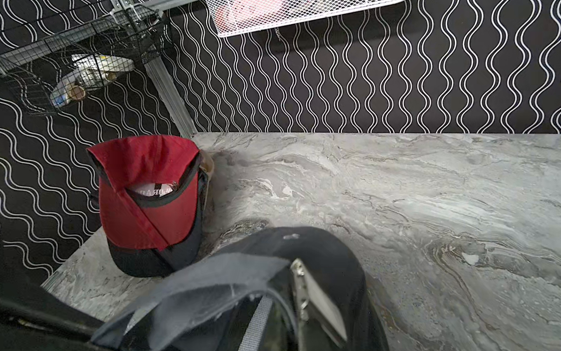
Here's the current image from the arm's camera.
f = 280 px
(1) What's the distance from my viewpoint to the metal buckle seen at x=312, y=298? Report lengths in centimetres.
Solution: 7.6
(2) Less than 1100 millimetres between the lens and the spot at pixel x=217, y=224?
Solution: Yes
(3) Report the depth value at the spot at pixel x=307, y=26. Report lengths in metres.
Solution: 0.629
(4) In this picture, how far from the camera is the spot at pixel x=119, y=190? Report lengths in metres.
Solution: 0.531
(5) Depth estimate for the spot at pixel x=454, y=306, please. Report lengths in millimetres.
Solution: 373
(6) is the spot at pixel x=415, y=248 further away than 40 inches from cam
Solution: No
